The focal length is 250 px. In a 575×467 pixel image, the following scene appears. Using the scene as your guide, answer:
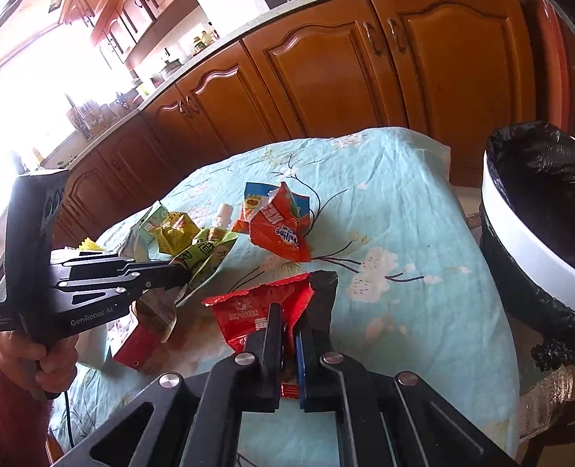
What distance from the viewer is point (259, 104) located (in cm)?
85.9

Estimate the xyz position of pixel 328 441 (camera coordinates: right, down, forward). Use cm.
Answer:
(2.2, 10.6, 9.1)

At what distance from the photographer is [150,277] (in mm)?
167

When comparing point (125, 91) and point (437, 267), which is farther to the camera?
point (125, 91)

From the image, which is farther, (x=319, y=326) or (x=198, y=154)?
(x=198, y=154)

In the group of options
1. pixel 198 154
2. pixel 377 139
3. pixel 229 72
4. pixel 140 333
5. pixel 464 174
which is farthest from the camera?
pixel 198 154

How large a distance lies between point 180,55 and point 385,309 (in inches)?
77.28

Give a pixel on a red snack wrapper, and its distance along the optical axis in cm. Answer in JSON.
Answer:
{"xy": [255, 313], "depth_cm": 13.4}

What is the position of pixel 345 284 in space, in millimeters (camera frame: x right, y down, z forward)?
(40, 35, 162)

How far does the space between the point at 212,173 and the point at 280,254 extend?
1.649ft

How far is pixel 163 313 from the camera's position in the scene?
17.8 centimetres

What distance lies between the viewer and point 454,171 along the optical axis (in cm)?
67.9

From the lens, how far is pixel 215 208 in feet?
1.07

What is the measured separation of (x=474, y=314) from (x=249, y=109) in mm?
992

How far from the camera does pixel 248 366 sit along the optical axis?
0.231 ft

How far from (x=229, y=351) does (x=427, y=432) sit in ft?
0.48

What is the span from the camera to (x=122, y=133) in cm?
111.6

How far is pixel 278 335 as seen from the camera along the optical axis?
0.09 meters
